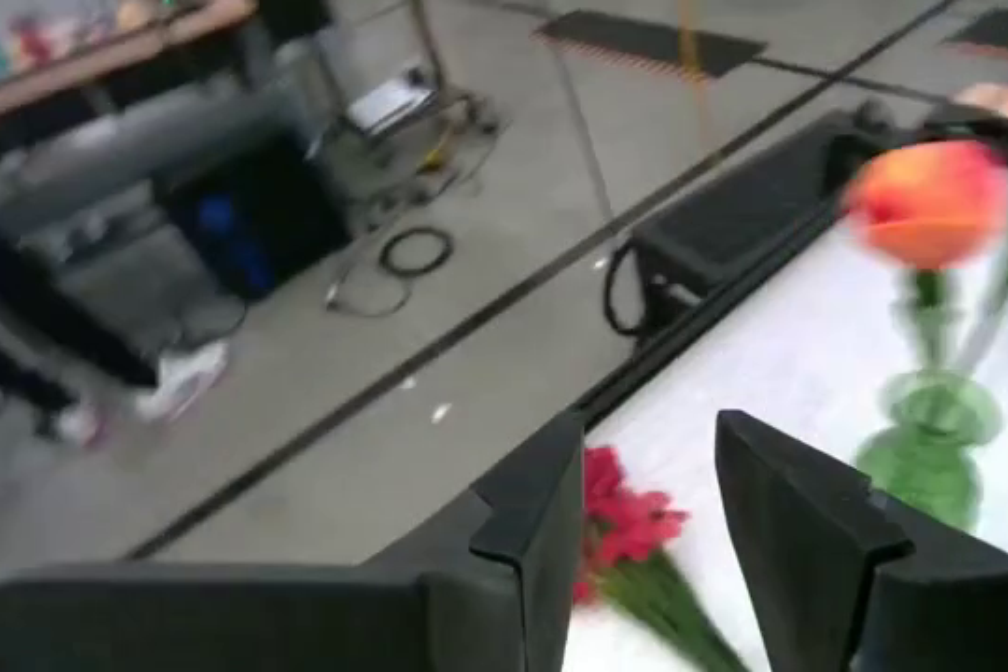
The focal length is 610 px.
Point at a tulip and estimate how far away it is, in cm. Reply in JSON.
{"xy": [926, 196], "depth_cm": 16.1}
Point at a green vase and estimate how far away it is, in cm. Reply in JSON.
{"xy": [943, 409], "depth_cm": 31.1}
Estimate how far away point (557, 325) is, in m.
1.882
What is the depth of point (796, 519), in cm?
7.4
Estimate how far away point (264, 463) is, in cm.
169.2
